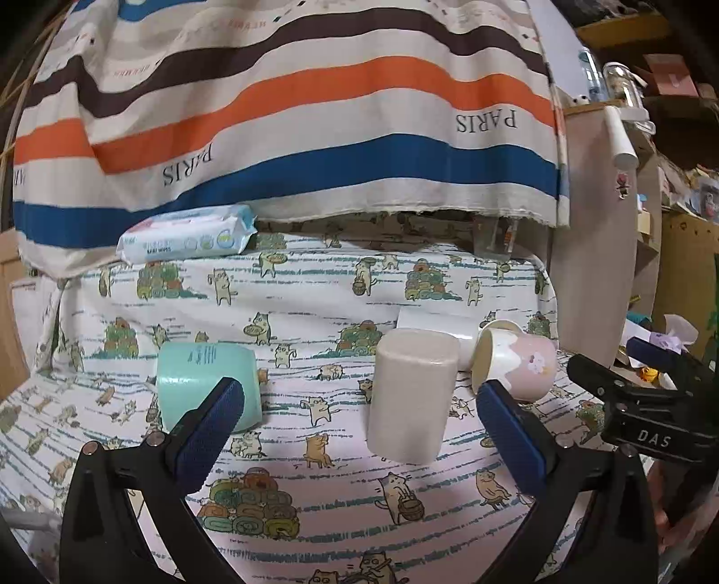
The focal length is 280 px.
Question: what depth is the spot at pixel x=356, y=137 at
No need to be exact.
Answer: 0.35 m

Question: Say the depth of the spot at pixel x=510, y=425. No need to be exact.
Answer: 0.08 m

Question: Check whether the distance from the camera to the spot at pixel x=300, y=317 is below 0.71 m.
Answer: yes

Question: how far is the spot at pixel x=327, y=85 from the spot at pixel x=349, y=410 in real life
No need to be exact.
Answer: 0.44 m

